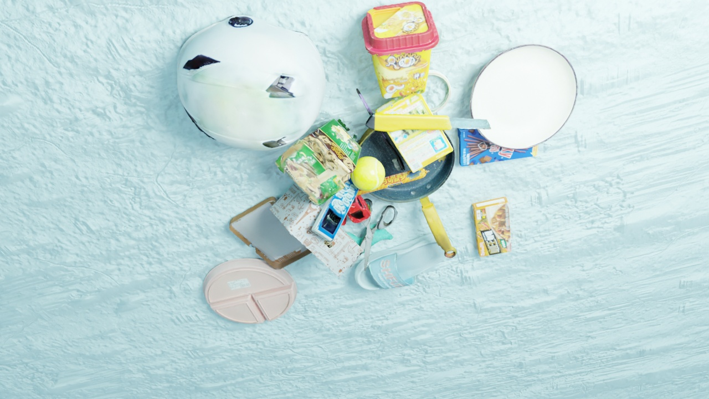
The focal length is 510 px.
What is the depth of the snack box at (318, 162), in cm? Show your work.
Edges: (295, 184), (353, 138)
Physical span: about 13.7 cm
Span in the image = sqrt((353 - 295)^2 + (184 - 138)^2) = 74 px
Distance = focal length * physical span / span in the image = 510 * 13.7 / 74 = 94.4 cm
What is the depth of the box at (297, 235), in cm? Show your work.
Edges: (259, 202), (339, 275)
Physical span: about 23.1 cm
Span in the image = sqrt((339 - 259)^2 + (275 - 202)^2) = 108 px
Distance = focal length * physical span / span in the image = 510 * 23.1 / 108 = 109.1 cm
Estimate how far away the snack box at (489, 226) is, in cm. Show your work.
Edges: (489, 200), (495, 254)
Physical span: about 12.3 cm
Span in the image = sqrt((495 - 489)^2 + (254 - 200)^2) = 54 px
Distance = focal length * physical span / span in the image = 510 * 12.3 / 54 = 116.2 cm
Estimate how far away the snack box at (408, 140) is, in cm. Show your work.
Edges: (394, 99), (431, 162)
Physical span: about 13.4 cm
Span in the image = sqrt((431 - 394)^2 + (162 - 99)^2) = 73 px
Distance = focal length * physical span / span in the image = 510 * 13.4 / 73 = 93.6 cm
